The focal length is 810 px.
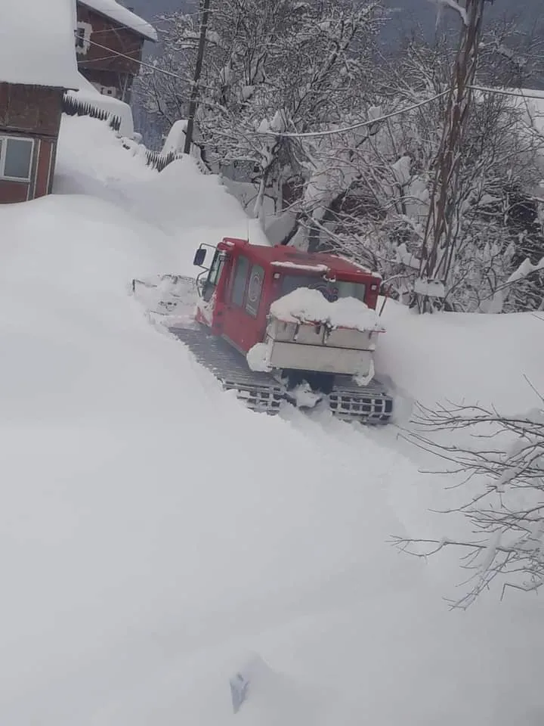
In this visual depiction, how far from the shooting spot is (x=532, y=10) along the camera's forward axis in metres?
35.0

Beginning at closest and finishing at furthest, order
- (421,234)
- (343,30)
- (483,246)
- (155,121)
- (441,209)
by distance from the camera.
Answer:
(441,209) < (421,234) < (483,246) < (343,30) < (155,121)

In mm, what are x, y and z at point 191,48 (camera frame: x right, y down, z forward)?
(-3239, -12635, 32500)

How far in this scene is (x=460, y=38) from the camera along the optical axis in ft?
38.9

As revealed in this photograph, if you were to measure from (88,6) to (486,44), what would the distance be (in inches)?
1169

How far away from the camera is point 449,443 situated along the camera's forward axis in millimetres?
10047

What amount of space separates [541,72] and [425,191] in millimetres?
12349

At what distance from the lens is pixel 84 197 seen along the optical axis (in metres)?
19.3

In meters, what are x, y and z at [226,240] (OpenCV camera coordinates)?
(-0.68, -1.83, 12.03)

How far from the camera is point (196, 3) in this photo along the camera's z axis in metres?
29.9

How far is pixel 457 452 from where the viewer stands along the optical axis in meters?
10.4

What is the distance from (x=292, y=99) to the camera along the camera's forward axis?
86.9ft

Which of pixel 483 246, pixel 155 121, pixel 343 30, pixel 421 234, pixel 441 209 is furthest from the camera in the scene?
pixel 155 121

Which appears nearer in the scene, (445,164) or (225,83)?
(445,164)

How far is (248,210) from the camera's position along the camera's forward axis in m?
29.5

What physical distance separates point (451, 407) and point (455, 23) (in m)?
6.28

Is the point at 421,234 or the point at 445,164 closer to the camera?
the point at 445,164

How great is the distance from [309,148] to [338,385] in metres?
13.4

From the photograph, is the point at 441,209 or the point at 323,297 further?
the point at 441,209

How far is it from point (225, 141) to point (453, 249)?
14249 millimetres

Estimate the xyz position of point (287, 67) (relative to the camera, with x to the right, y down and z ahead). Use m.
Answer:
(0.53, -10.14, 27.75)

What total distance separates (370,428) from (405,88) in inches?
571

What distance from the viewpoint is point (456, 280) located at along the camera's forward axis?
16672 millimetres
